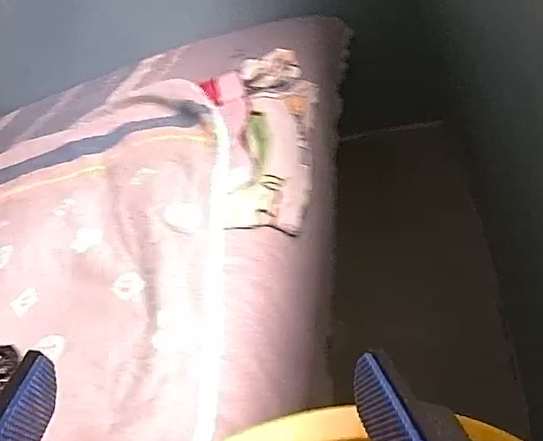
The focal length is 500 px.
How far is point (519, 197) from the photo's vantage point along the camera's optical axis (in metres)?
0.759

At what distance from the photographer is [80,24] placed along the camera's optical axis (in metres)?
1.643

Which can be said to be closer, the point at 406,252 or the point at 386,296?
the point at 386,296

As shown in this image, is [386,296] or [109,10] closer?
[386,296]

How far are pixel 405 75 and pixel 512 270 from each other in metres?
0.929

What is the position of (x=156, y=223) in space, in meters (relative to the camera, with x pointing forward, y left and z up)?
(0.574, 0.134, -0.003)

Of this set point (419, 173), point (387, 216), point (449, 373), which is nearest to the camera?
point (449, 373)

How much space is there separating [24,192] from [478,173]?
102.0 centimetres

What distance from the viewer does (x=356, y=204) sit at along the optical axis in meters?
1.405

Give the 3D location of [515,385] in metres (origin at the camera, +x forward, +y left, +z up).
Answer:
(0.778, -0.443, -0.288)

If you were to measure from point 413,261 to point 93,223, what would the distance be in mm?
761

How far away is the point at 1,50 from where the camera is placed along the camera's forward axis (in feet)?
5.682

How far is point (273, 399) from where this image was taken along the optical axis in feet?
1.389

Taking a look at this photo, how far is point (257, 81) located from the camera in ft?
2.985

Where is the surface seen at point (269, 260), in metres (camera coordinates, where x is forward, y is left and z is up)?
(0.549, 0.002, -0.044)

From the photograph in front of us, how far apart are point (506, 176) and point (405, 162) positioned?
0.678 meters

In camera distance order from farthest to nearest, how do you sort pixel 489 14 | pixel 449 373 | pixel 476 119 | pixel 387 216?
pixel 387 216, pixel 476 119, pixel 449 373, pixel 489 14

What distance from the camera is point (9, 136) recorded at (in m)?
1.504

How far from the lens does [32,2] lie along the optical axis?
160.2 cm

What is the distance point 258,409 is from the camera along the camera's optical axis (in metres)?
0.402

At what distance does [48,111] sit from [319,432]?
1649mm

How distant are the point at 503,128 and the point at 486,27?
17.5 cm

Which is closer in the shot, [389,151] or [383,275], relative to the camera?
[383,275]
